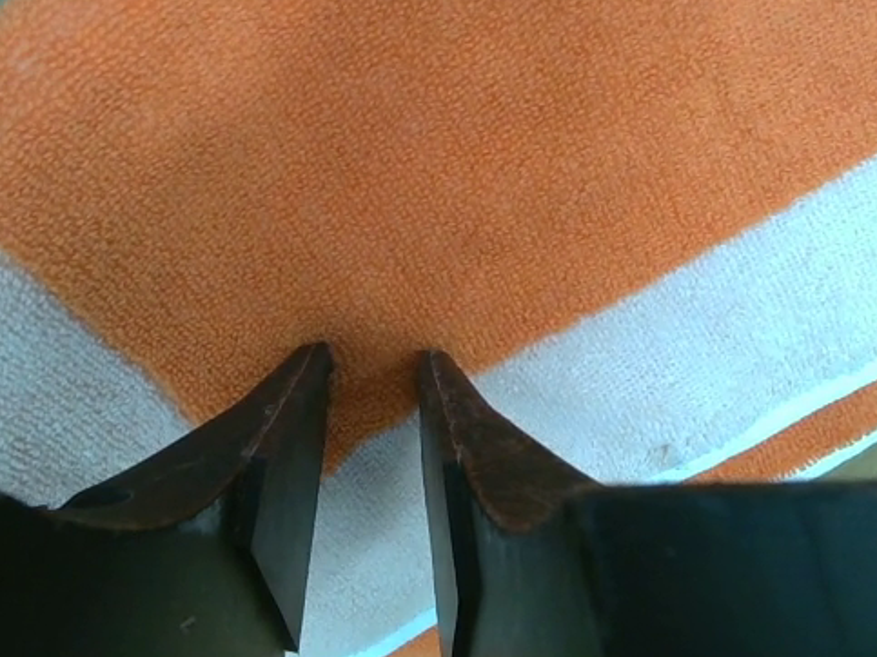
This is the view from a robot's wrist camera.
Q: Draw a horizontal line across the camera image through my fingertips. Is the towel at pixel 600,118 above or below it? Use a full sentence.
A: The towel at pixel 600,118 appears above the fingertips in the camera image.
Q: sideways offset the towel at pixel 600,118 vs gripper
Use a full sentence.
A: Measured sideways from the fingers, the position of the towel at pixel 600,118 is 0.046 m right.
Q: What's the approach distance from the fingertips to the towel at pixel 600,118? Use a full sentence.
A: The remaining forward travel before the fingers are even with the towel at pixel 600,118 is 0.031 m.
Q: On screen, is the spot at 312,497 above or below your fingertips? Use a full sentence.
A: In the frame, the spot at 312,497 is below the fingertips.
